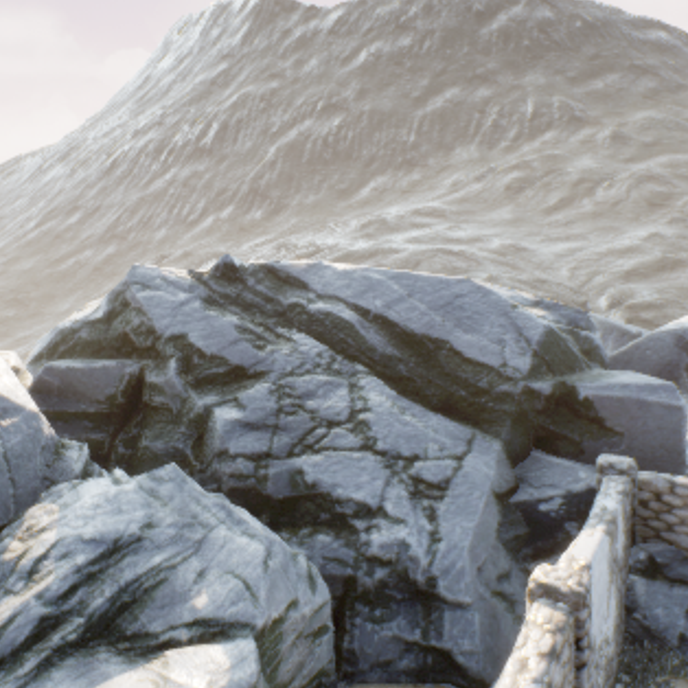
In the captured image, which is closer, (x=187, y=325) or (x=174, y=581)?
(x=174, y=581)

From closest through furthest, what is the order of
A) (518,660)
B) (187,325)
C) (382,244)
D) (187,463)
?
(518,660)
(187,463)
(187,325)
(382,244)

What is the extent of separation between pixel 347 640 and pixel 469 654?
7.02 ft

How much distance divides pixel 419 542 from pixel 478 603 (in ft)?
4.76

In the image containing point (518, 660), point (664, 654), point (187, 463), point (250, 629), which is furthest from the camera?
point (187, 463)

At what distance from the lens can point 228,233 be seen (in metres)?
77.9

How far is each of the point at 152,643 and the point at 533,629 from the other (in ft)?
17.2

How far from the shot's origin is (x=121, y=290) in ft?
63.8

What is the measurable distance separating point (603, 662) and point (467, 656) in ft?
7.06

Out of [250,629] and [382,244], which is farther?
[382,244]

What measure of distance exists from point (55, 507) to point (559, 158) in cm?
6946

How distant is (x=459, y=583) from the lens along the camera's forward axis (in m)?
13.9

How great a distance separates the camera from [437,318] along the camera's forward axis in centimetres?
1967

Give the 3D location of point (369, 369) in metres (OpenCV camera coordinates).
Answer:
(0.48, 0.58, 18.59)

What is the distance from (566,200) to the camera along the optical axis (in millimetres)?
64059

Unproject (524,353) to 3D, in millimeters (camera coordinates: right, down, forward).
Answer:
(4392, 141, 19229)

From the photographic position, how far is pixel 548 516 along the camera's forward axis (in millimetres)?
17218

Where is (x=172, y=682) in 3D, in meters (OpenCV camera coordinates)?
(-2.37, 4.46, 9.65)

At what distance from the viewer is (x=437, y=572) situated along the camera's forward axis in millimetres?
14067

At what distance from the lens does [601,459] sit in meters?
16.4

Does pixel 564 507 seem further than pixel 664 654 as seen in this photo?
Yes

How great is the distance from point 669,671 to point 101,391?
13164 millimetres

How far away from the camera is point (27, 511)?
41.8ft
